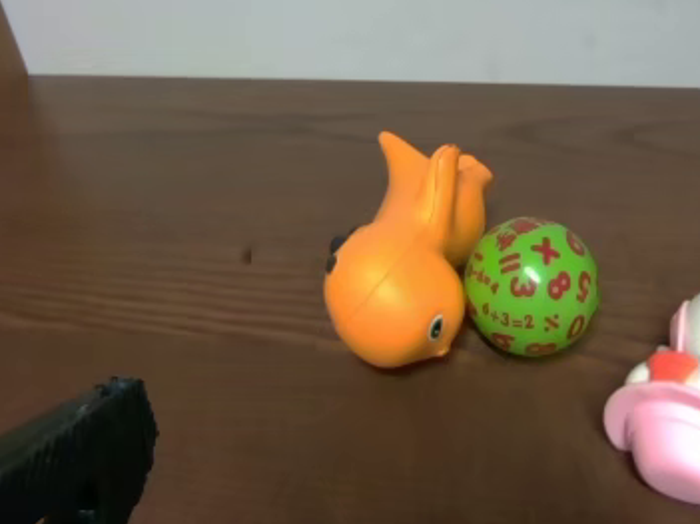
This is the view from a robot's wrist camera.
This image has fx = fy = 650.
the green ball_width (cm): 6
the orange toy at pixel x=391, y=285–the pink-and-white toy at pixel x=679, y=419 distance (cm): 13
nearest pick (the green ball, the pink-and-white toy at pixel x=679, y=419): pink-and-white toy
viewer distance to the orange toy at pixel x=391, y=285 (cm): 29
